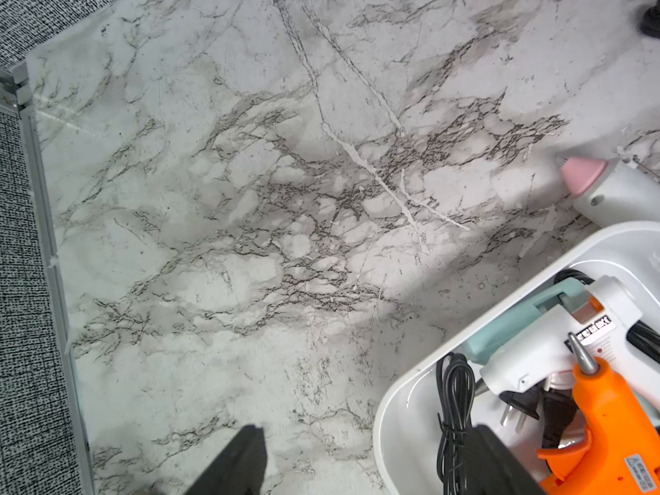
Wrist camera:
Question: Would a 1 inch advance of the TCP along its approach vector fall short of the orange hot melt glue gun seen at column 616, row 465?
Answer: Yep.

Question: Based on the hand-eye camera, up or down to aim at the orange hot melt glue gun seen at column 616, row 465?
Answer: That's a move down.

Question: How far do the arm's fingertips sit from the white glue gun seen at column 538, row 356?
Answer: Roughly 6.3 inches.

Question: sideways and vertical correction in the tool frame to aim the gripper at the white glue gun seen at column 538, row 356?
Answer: Aligning the claw with the white glue gun seen at column 538, row 356 in the gripper's frame takes 4.5 inches to the right and 2.3 inches down.

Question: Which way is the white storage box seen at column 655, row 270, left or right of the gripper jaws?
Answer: I'm going with right.

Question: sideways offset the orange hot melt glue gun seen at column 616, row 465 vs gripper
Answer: 6.1 inches to the right or so.

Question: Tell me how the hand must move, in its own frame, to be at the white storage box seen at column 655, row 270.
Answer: Move 8.0 inches to the right, 0.9 inches down and 5.3 inches forward.

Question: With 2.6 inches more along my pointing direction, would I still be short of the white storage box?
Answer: Yep.

